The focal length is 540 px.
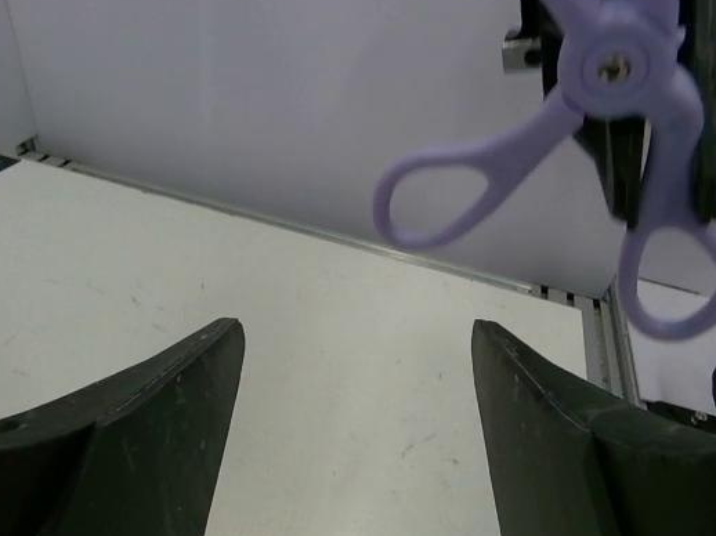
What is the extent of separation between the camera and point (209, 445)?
0.404 feet

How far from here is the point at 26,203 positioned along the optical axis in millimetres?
581

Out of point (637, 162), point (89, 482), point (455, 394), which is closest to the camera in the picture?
point (89, 482)

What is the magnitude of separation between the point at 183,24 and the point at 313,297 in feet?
1.074

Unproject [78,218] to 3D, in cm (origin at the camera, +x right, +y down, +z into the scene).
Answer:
(-29.1, -5.1, 57.1)

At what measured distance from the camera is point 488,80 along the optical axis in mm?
530

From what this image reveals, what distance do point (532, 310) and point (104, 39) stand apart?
21.94 inches

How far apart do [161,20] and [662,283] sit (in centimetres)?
62.5

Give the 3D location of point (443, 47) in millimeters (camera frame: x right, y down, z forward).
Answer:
(83, -214, 525)

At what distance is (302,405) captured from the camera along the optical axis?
1.377 feet

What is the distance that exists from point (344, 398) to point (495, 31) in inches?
14.27

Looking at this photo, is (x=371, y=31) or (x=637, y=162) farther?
(x=371, y=31)

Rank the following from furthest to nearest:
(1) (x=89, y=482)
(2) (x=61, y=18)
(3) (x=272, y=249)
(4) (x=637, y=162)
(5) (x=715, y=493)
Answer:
1. (2) (x=61, y=18)
2. (3) (x=272, y=249)
3. (4) (x=637, y=162)
4. (1) (x=89, y=482)
5. (5) (x=715, y=493)

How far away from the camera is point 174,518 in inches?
4.08

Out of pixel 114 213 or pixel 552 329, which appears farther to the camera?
pixel 114 213

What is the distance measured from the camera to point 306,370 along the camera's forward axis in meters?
0.448

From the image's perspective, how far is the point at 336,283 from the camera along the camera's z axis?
0.543 meters

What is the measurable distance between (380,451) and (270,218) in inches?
13.34

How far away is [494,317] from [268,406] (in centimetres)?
24.3

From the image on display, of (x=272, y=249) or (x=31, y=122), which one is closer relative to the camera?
(x=272, y=249)

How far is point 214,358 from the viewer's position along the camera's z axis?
12.8 centimetres

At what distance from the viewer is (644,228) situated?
11.0 centimetres

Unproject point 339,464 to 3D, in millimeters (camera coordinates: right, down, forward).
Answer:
(-13, 139, 382)
